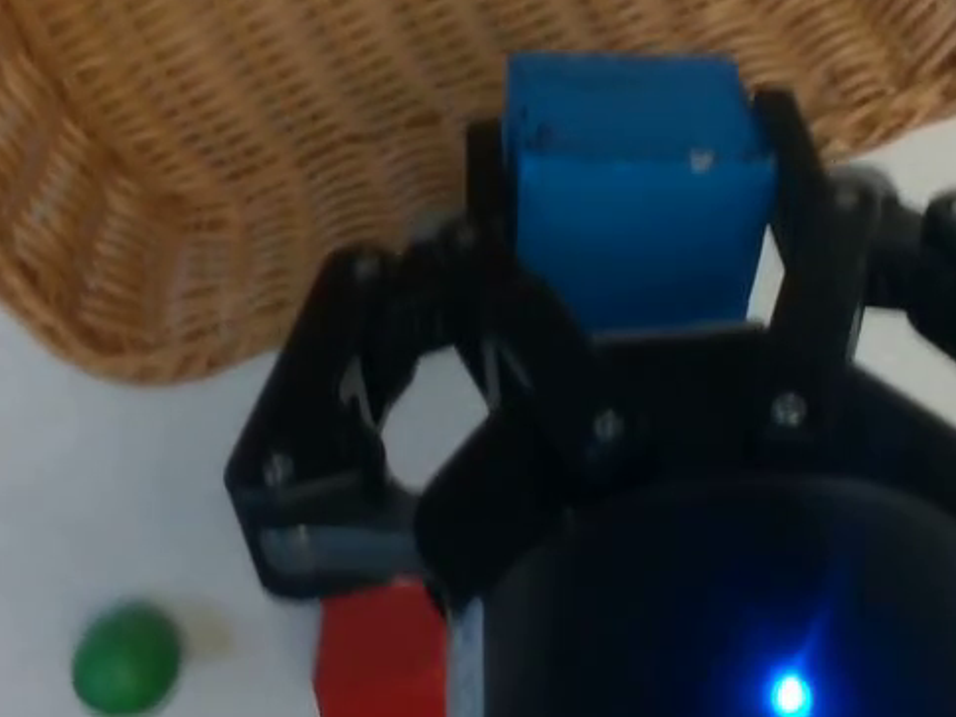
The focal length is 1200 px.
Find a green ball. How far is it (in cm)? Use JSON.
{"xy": [127, 658], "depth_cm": 47.3}
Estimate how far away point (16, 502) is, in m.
0.47
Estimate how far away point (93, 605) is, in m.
0.50
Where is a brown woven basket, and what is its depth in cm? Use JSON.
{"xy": [166, 64], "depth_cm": 35.5}
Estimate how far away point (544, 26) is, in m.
0.35
